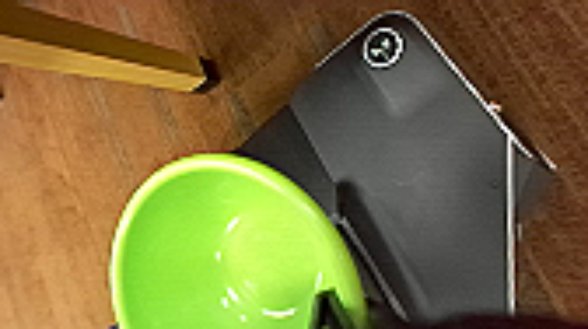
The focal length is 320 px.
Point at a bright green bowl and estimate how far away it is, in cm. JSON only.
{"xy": [229, 250], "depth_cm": 16.8}
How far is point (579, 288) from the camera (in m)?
0.565
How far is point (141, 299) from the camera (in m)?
0.146
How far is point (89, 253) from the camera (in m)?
1.467
